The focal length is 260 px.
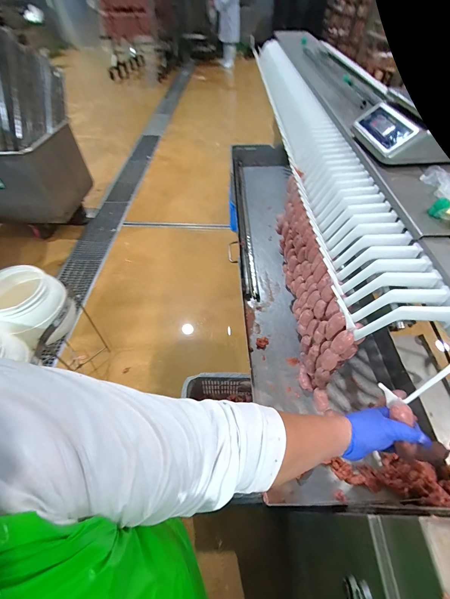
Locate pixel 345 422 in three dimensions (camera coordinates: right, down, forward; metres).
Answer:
(0.184, 0.188, 0.404)

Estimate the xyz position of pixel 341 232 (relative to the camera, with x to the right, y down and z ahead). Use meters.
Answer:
(0.285, -0.164, 0.647)

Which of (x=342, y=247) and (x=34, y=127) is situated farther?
(x=34, y=127)

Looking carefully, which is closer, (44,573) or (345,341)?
(44,573)

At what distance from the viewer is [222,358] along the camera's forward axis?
60.85 inches

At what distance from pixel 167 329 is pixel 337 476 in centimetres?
123.3

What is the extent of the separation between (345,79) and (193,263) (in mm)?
1377

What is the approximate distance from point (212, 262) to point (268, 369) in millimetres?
1354

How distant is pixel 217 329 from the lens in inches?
65.59

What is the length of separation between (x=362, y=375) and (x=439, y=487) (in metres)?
0.278

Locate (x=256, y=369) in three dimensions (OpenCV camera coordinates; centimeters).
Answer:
(9.5, 21.5, 80.8)

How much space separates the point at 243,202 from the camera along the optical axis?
4.312 ft

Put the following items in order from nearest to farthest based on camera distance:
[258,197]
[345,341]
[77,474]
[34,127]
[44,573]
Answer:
[44,573]
[77,474]
[345,341]
[258,197]
[34,127]

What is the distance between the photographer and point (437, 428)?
0.682m

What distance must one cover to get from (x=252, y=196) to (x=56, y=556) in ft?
4.559

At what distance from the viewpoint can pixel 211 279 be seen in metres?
1.927

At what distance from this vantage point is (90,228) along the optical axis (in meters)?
2.224

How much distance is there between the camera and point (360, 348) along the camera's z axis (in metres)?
0.831

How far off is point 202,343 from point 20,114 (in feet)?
6.214

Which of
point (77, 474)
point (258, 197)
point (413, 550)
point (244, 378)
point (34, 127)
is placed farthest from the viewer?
point (34, 127)

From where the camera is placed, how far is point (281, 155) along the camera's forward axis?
1.660 metres

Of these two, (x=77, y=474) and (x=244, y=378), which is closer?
(x=77, y=474)

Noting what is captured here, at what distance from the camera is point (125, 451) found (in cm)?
19.9
